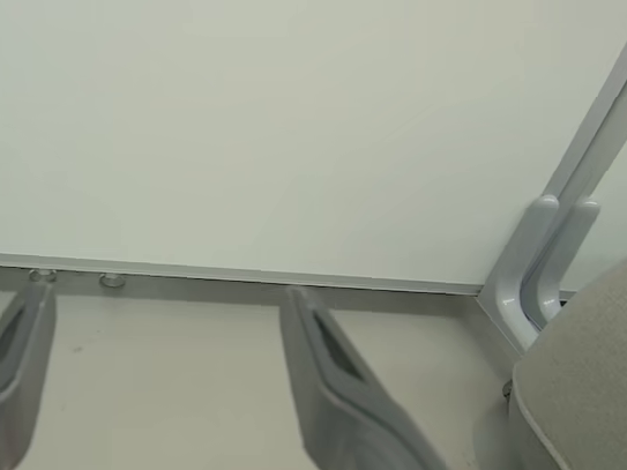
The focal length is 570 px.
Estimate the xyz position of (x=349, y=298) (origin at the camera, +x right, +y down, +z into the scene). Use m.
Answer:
(0.059, 0.107, 0.981)

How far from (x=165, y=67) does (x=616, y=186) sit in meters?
0.657

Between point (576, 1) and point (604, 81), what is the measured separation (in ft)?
0.389

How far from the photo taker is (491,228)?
0.905 m

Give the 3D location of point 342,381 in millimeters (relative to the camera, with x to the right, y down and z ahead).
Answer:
(5, 24, 95)

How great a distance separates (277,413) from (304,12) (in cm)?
48.1

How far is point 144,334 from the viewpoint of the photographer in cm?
77.7

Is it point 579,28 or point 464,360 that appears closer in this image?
point 579,28

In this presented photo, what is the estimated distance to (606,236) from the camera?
3.201 feet

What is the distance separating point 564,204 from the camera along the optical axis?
2.997 ft

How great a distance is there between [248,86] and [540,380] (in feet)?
1.518

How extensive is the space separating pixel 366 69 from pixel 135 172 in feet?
0.982

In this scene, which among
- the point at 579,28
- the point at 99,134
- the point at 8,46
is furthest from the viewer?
the point at 579,28

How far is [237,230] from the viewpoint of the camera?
0.785m

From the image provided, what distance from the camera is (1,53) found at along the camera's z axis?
577 mm

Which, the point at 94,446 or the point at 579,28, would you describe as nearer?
the point at 94,446

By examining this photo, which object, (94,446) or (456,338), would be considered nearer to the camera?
(94,446)

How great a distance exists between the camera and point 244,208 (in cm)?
77.0

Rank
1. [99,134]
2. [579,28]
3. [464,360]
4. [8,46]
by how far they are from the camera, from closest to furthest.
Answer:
[8,46] < [99,134] < [579,28] < [464,360]

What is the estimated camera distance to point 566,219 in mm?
926

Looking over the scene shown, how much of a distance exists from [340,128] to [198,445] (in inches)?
16.94

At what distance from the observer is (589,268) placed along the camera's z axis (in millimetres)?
1002

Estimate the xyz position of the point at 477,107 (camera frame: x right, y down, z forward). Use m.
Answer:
(0.195, -0.154, 0.793)
